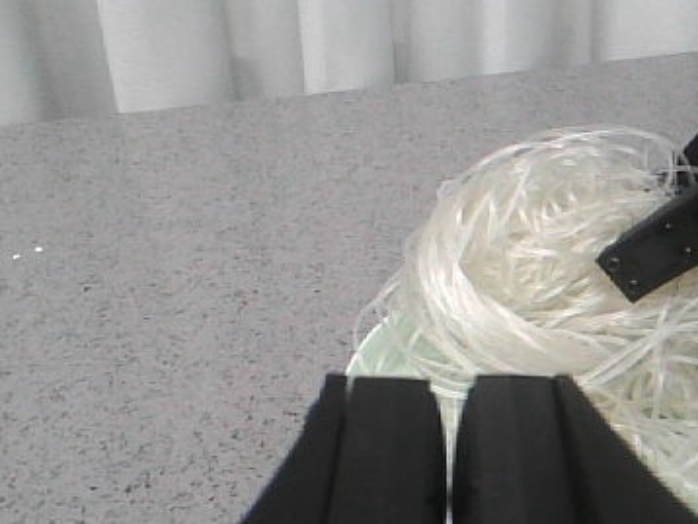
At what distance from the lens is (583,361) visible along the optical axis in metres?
0.31

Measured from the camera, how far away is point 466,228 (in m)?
0.33

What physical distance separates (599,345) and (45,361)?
10.49 inches

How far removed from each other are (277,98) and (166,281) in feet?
0.76

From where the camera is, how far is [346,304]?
0.47 m

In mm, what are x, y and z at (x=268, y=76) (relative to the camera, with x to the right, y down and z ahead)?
(-60, -139, 724)

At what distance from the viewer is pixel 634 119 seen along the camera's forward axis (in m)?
0.61

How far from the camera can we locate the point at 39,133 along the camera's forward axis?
2.227 ft

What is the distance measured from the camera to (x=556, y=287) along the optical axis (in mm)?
321

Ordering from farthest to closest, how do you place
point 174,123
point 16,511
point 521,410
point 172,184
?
point 174,123
point 172,184
point 16,511
point 521,410

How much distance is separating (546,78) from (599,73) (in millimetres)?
40

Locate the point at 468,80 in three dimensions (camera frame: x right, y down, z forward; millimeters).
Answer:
(88, -133, 693)

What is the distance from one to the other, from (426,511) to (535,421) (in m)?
0.02

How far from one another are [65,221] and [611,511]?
524mm

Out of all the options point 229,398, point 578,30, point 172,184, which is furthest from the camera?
point 578,30

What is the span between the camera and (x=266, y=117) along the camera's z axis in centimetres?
67.0

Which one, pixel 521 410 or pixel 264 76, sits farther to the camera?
pixel 264 76

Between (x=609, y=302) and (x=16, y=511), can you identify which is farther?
(x=16, y=511)

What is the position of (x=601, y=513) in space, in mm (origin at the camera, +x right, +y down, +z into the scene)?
(22, 22, 83)

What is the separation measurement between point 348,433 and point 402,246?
1.338 feet

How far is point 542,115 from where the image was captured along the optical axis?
63.3 cm

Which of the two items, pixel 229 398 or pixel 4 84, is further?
pixel 4 84

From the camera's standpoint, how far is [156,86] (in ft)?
2.27
